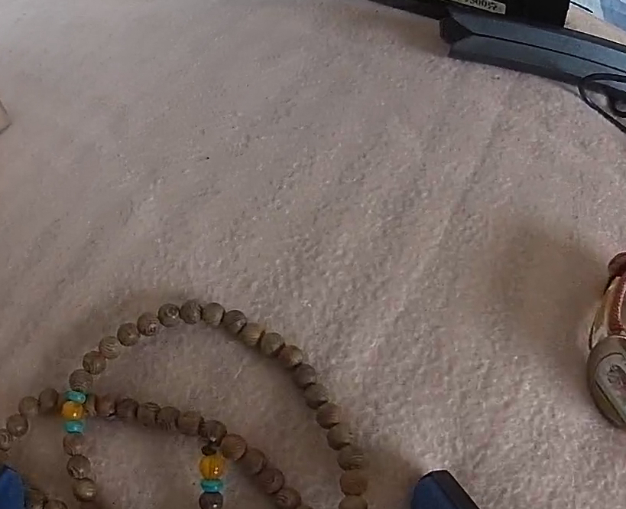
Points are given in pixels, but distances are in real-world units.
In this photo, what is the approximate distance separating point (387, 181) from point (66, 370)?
0.409 ft

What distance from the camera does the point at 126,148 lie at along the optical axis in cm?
18.0

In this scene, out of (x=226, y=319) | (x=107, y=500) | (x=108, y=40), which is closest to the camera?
(x=107, y=500)

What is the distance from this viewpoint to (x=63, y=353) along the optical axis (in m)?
0.126

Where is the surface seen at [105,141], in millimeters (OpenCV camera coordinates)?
(-86, -51, 184)

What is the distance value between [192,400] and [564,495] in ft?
0.357

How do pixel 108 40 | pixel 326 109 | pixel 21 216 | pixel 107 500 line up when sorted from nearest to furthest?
pixel 107 500
pixel 21 216
pixel 326 109
pixel 108 40

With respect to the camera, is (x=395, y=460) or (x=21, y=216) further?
(x=21, y=216)

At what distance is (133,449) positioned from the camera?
11.1 centimetres

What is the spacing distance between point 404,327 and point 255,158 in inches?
3.28

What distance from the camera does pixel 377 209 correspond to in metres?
0.159

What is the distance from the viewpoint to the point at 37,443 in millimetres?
109

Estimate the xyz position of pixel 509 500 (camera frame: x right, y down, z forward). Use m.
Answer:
(0.055, 0.060, 0.104)

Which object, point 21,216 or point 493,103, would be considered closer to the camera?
point 21,216

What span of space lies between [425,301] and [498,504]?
62mm

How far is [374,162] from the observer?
0.566 ft

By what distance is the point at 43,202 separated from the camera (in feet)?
0.539

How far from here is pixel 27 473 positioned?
0.340 feet

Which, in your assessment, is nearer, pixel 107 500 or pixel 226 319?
pixel 107 500

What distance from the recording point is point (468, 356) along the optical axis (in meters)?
0.129

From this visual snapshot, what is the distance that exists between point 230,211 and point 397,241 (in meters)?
0.056

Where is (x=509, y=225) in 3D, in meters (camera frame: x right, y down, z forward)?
(0.070, -0.012, 0.157)

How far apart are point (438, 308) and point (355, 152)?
0.226 feet
